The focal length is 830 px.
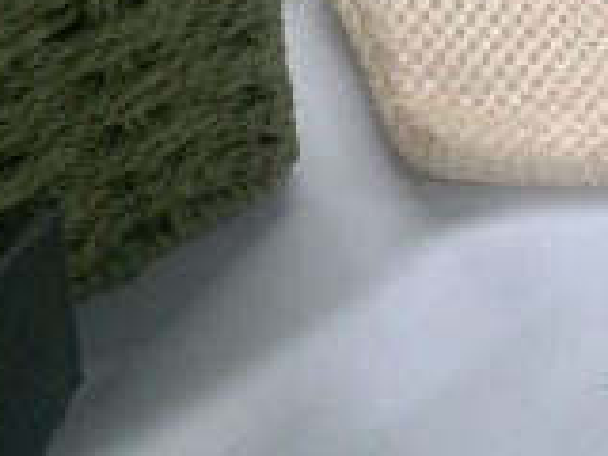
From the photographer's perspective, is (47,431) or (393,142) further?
(393,142)

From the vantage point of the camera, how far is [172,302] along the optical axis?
157 mm

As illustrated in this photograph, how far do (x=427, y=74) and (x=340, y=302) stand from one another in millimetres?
51

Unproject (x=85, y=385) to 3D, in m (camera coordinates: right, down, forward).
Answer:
(-0.039, 0.029, 0.147)

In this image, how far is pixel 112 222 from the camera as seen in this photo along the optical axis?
0.147 meters

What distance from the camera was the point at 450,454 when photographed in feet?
0.456

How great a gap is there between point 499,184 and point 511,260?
1.8 cm

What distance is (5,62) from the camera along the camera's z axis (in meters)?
0.114

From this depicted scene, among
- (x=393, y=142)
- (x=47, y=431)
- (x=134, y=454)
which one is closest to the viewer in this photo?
(x=47, y=431)

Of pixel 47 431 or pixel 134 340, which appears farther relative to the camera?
pixel 134 340

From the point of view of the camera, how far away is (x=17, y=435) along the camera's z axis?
86mm

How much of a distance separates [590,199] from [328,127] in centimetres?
5.7

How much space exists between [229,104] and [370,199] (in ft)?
0.130

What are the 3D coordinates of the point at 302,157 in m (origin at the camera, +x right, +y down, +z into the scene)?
(0.000, -0.015, 0.177)

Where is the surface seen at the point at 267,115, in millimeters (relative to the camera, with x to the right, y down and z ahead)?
(-7, -20, 151)

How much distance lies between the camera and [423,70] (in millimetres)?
171

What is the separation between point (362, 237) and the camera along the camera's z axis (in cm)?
16.5

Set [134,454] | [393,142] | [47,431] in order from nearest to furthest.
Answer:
[47,431], [134,454], [393,142]

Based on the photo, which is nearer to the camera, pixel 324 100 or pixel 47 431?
pixel 47 431

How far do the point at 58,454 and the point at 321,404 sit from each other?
46 millimetres

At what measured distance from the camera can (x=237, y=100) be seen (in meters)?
0.146

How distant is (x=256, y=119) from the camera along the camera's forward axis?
0.495 feet

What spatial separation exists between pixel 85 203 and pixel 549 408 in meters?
0.088
